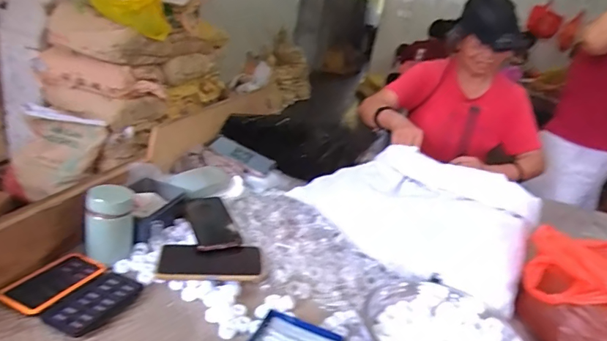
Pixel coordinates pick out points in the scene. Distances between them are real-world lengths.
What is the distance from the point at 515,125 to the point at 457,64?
295mm

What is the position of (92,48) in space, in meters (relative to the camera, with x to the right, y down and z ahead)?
(-0.997, -0.574, 2.040)

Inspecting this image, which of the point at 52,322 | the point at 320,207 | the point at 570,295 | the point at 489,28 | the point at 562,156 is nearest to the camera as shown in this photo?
the point at 52,322

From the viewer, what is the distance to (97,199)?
64.2 centimetres

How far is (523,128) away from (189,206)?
1211 millimetres

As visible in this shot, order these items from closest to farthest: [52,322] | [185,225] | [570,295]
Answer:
[52,322] → [570,295] → [185,225]

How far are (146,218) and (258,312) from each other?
25.4 cm

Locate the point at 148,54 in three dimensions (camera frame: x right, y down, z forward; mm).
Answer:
(-777, -578, 2158)

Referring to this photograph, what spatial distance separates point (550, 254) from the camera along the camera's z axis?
0.71 m

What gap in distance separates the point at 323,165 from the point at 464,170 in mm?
372

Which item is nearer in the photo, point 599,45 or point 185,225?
point 185,225

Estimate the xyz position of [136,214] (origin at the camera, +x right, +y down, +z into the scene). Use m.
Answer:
(-0.270, 0.071, 0.696)

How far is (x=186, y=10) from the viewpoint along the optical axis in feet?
7.57

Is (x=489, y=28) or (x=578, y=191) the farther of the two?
(x=578, y=191)

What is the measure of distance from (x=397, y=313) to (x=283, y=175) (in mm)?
519

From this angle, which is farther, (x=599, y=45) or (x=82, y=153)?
(x=82, y=153)

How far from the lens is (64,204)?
65.7cm

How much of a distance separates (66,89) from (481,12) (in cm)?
185.9

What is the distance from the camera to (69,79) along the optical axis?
2.04 metres

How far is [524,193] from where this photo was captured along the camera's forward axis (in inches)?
32.70

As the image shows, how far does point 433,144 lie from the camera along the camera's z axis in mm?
1486

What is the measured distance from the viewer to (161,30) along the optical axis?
2.17 meters

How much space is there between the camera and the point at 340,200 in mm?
895
